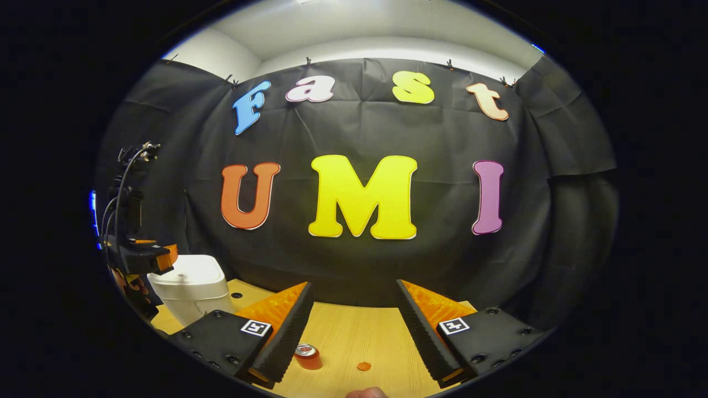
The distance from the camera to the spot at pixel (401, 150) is 58 cm.
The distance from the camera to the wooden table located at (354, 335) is 43 cm.
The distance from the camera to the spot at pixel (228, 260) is 59 cm.
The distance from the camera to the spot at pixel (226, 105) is 67 cm.
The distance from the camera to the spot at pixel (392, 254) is 55 cm.
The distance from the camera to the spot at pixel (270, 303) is 10 cm.
